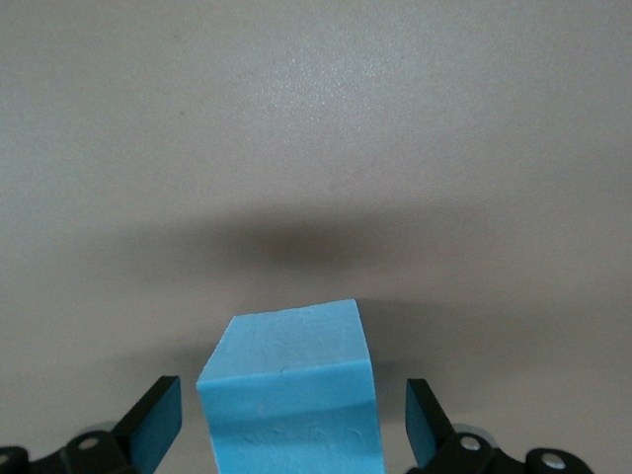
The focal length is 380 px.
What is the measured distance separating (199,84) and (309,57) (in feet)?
0.151

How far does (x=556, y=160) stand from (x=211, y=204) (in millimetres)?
150

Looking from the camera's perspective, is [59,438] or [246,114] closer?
[246,114]

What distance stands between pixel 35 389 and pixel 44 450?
36mm

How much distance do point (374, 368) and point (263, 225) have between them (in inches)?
3.46

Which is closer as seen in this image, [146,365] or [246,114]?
[246,114]

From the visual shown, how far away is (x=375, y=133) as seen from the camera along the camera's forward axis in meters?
0.161

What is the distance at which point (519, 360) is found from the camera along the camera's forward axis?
186 millimetres

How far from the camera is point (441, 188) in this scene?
0.546 feet

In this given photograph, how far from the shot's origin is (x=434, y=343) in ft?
0.602

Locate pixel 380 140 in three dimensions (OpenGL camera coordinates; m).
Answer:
(0.026, 0.042, -0.162)

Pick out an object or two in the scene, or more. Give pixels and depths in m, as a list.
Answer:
- blue block [288,396]: 0.123 m

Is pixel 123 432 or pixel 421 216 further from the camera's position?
pixel 421 216

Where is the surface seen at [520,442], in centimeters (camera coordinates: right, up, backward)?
(10.4, -10.4, -19.6)

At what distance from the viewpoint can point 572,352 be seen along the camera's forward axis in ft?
0.605

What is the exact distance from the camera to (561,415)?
0.632ft

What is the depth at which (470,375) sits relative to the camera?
0.187m

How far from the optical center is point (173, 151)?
163 mm
